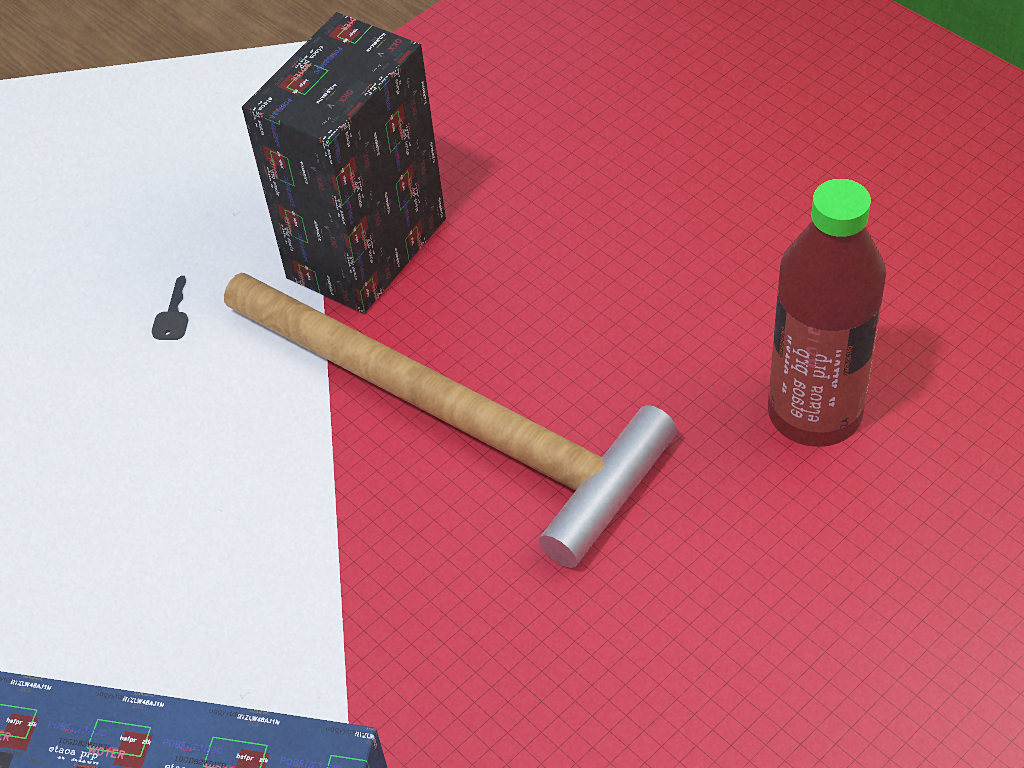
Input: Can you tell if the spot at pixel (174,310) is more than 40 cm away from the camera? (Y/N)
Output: Y.
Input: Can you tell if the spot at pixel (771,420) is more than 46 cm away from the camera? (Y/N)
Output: Y.
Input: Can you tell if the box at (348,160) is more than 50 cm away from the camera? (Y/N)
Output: Y.
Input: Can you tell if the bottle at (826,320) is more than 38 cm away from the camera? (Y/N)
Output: Y.
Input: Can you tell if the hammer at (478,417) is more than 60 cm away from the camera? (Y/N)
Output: Y.
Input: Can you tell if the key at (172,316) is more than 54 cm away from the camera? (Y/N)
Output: Y.
